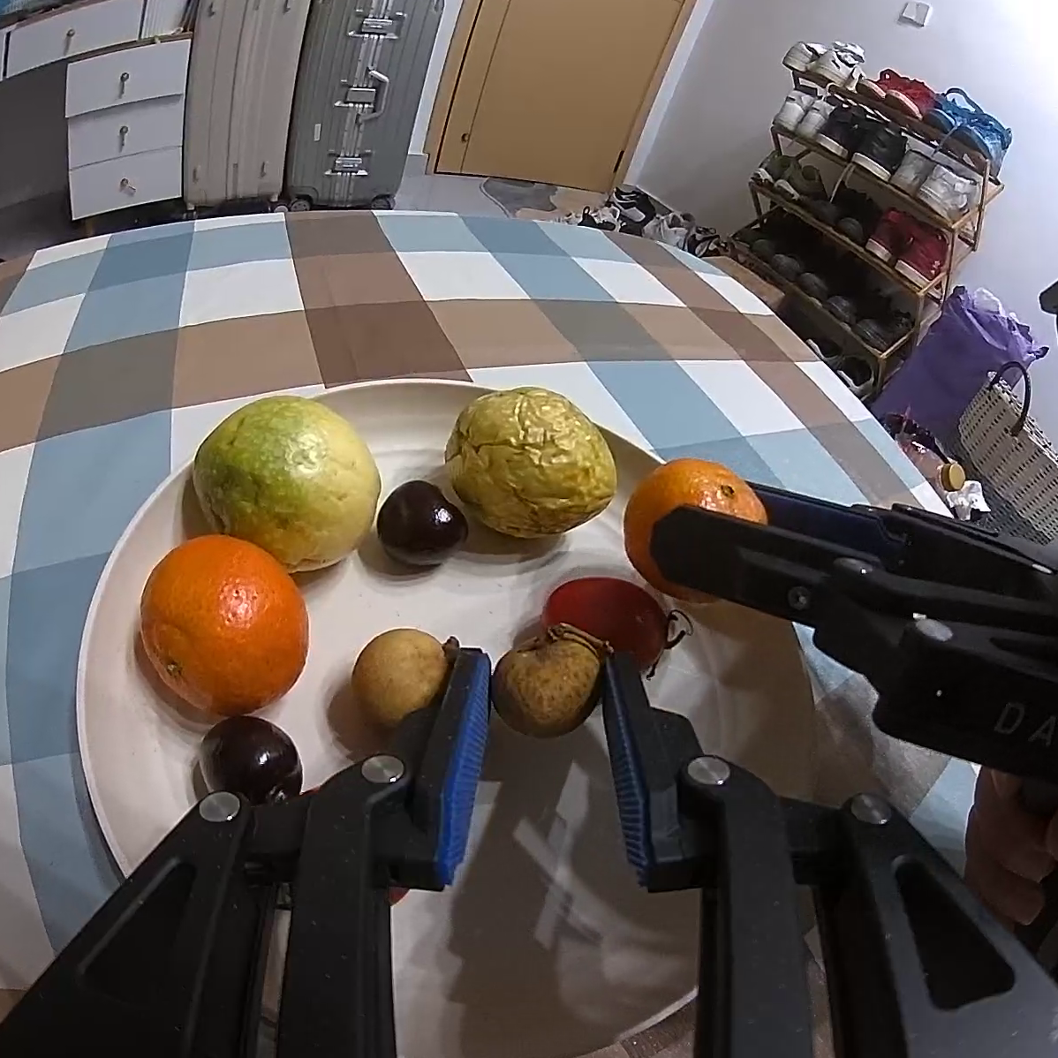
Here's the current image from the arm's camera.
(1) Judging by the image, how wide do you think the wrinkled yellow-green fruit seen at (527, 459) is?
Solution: Approx. 4.6 centimetres
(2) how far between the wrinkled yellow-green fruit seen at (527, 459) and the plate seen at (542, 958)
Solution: Approx. 13.1 centimetres
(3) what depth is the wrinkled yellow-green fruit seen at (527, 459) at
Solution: Approx. 14.7 centimetres
